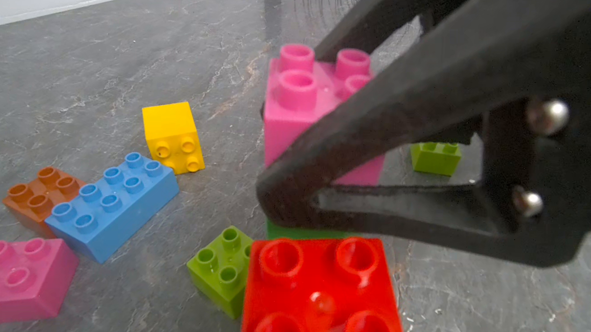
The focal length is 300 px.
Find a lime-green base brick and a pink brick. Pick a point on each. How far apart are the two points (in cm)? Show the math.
Lime-green base brick: pixel (219, 263), depth ≈ 15.5 cm
Pink brick: pixel (17, 285), depth ≈ 13.5 cm
Offset in the image plane ≈ 8.4 cm
Depth offset = 15.5 - 13.5 = 2.0 cm
Straight-line distance = √(offset in the image plane² + depth offset²) = √(8.4² + 2.0²) = 8.6 cm
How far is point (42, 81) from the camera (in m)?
0.29
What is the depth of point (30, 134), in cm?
23.9
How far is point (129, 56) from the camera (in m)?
0.34
